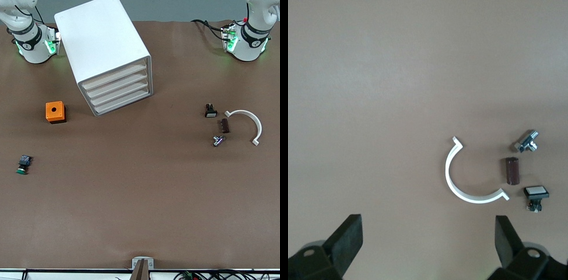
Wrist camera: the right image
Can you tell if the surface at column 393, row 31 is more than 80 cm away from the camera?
nope
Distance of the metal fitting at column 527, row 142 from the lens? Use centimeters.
49.8 cm
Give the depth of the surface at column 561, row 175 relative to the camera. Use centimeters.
53.0 cm
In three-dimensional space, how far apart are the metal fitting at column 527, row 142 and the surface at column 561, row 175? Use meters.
0.133 m
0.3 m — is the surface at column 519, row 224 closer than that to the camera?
nope
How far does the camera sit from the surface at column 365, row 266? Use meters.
0.630 m
